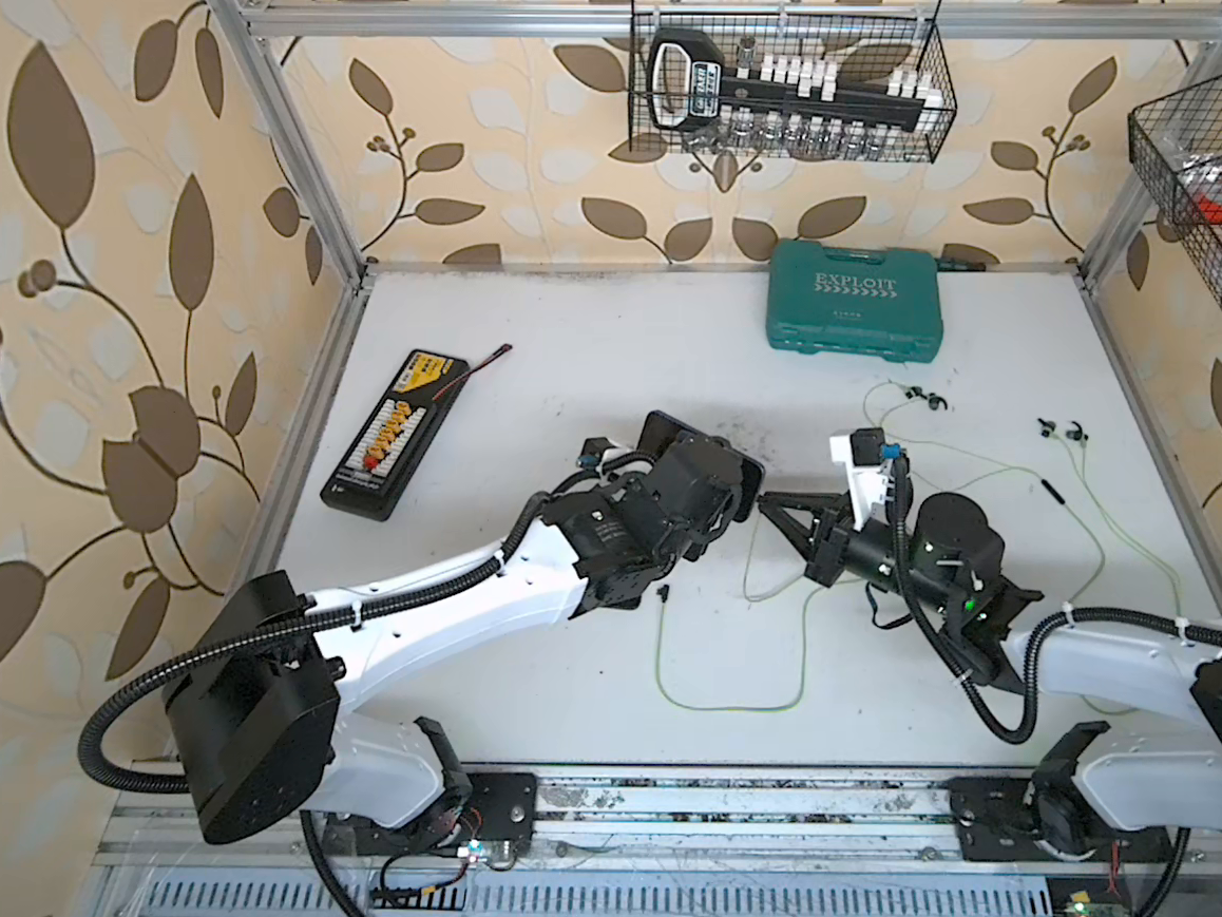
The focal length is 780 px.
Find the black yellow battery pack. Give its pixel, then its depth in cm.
(376, 472), 95.7 cm
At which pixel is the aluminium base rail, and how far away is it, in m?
(994, 843), 0.737 m
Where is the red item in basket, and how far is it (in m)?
(1221, 203), 0.822 m
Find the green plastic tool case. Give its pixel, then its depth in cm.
(889, 305), 112.7 cm
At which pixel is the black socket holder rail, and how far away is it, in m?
(768, 99), 0.848 m
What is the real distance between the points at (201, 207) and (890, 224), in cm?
93.4
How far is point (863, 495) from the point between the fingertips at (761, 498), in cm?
11.4
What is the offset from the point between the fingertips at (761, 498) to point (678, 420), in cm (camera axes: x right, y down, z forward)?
-8.6, -7.7, 3.7
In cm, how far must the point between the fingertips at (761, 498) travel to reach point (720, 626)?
18.2
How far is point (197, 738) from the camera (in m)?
0.442
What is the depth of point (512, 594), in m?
0.514
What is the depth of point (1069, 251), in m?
1.247
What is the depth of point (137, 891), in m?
0.719
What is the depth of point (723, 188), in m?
1.164
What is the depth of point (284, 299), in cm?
108.6
